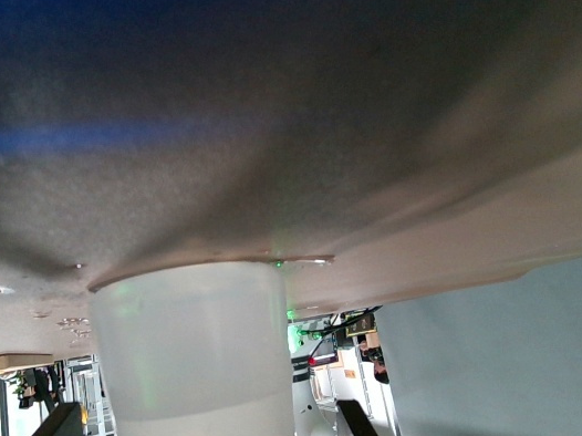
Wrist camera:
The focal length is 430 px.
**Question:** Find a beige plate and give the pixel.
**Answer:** No beige plate in view

**Question:** Quick one: fingertip distance to the bottle at x=191, y=359? In centimeters, please.
**Answer:** 5.2

